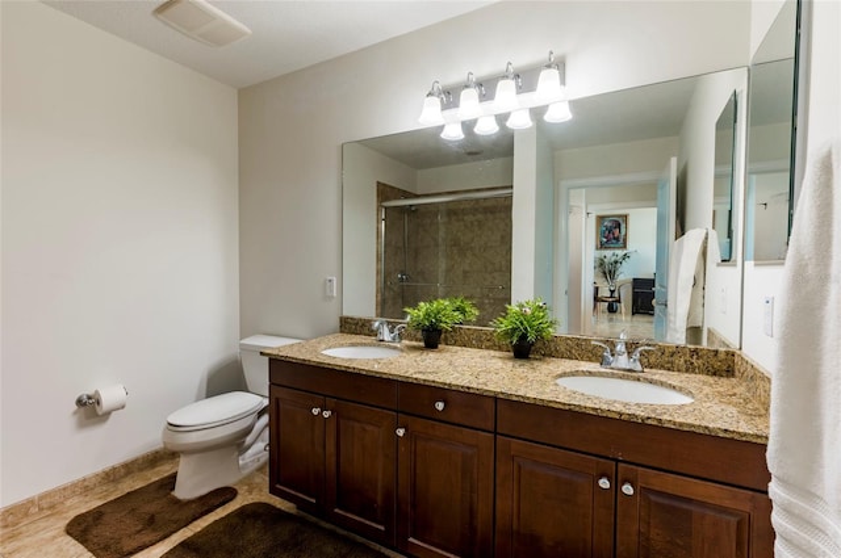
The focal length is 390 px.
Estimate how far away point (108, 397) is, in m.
2.037
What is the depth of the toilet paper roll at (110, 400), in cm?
207.2
